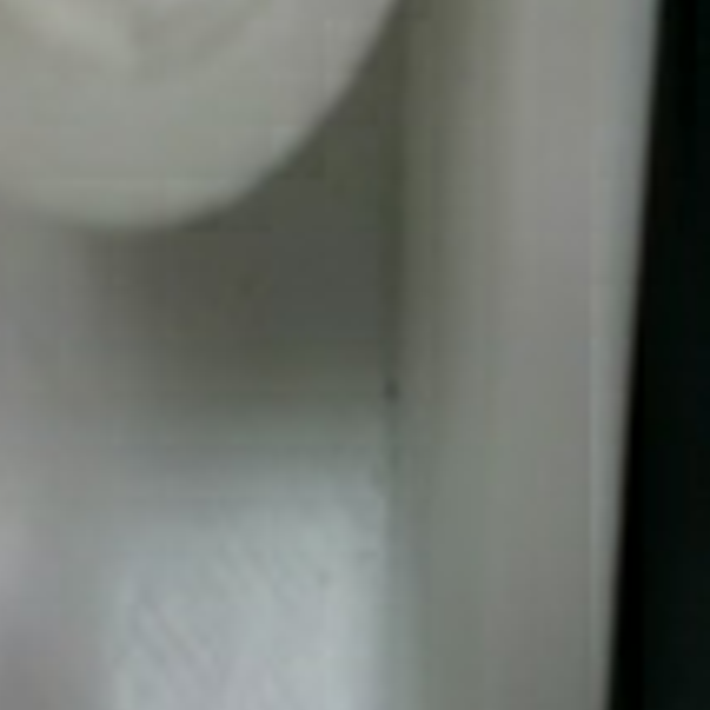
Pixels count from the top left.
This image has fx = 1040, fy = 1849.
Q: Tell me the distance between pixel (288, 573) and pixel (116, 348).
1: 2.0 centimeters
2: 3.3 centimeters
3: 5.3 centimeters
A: 1
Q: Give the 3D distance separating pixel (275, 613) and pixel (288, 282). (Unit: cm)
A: 1.9 centimeters
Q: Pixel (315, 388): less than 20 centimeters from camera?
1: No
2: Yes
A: 2
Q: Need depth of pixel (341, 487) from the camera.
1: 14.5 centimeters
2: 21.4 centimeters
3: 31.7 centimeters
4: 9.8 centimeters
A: 4
